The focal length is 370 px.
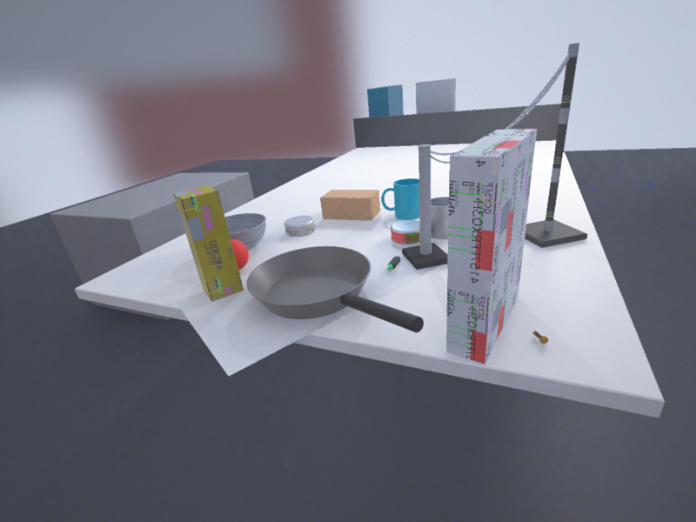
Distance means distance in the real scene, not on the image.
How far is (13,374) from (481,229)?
2035 mm

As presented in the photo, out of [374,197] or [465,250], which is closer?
[465,250]

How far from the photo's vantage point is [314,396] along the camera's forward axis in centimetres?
129.8

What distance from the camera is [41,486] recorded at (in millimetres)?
1088

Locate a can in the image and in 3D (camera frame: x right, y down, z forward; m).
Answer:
(405, 232), at (0.137, -0.067, 0.876)

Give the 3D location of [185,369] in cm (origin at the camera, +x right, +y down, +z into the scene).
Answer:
(-65.9, 44.0, 150.0)

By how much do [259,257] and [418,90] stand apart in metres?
1.737

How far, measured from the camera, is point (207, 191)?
26.55 inches

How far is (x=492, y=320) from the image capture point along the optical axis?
1.628ft

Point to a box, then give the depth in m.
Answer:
(486, 237), 0.428 m

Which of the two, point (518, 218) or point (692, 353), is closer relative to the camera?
point (518, 218)

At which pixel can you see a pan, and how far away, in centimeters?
[319,284], 74.8 centimeters

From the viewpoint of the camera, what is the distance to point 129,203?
74.21 inches

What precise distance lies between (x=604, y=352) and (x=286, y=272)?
0.573 metres

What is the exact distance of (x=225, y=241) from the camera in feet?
2.334

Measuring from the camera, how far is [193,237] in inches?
26.58

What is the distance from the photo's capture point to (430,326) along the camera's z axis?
593 millimetres

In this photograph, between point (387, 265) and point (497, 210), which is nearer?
point (497, 210)

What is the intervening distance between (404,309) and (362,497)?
0.626m

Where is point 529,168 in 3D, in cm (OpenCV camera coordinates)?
(25.8, -13.2, 52.5)
